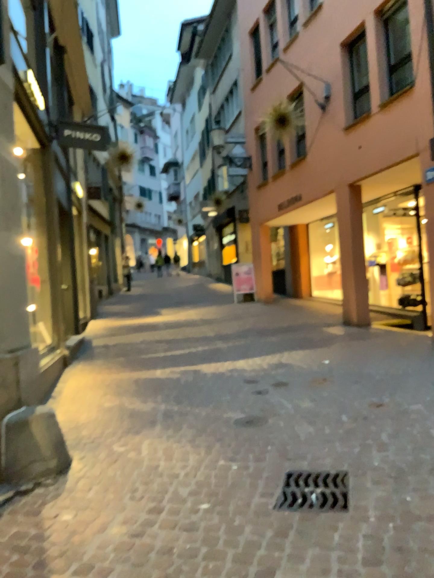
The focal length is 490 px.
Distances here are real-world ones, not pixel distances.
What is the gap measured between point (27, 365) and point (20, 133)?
184 centimetres

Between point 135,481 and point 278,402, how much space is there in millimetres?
1766

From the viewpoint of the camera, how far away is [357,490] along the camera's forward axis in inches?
106

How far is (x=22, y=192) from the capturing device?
3627 millimetres

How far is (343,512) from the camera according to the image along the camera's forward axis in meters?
2.45

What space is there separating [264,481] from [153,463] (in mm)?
743

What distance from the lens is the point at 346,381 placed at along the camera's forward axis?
4.93 m

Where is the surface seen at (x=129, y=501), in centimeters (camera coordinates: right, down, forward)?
(-48, 120, 267)

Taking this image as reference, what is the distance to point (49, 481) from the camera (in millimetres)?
3039

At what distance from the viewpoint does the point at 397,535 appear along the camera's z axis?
7.23 feet

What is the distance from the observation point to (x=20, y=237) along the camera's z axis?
3.50 metres

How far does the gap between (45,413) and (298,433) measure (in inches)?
70.5

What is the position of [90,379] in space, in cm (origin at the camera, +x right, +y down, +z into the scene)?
(-126, 97, 490)

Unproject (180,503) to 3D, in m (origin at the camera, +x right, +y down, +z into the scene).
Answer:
(-0.19, 1.19, 2.63)

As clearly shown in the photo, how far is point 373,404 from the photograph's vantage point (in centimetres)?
412

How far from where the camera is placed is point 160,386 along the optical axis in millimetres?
4719

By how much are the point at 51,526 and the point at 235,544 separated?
95 cm
